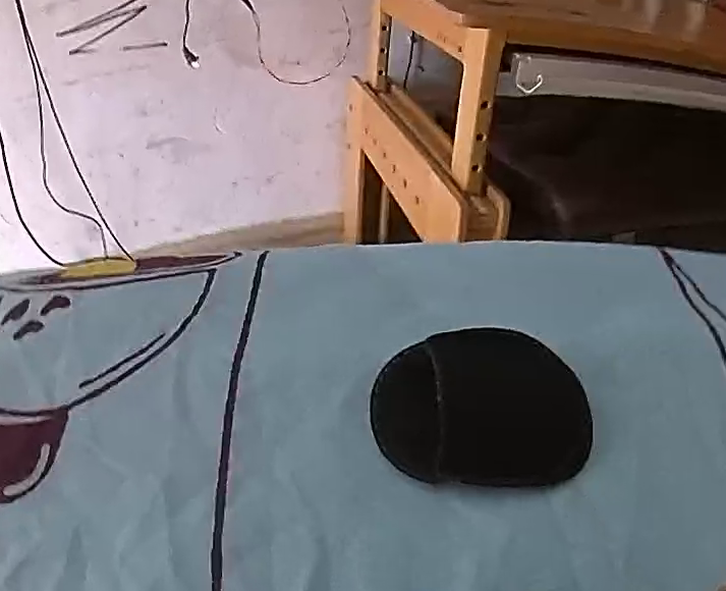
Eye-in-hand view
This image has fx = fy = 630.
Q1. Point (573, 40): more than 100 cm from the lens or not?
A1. No.

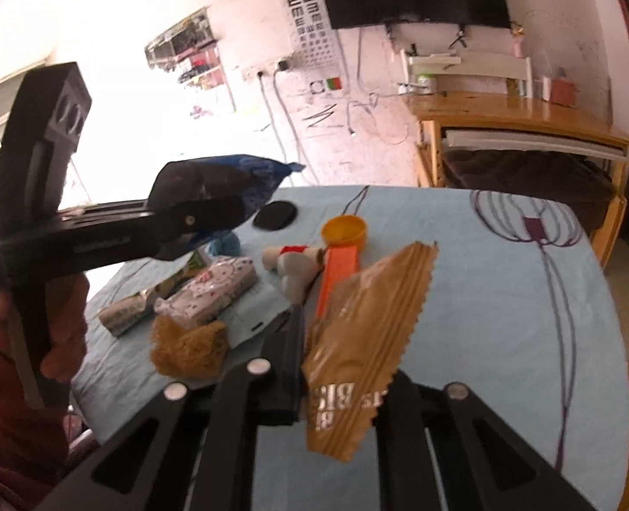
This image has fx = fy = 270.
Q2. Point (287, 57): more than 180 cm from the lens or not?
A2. No.

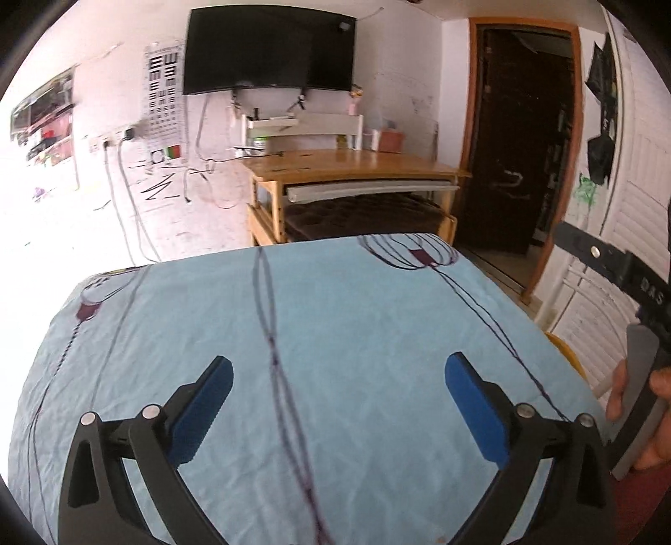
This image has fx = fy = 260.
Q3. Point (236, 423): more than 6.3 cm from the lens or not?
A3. Yes.

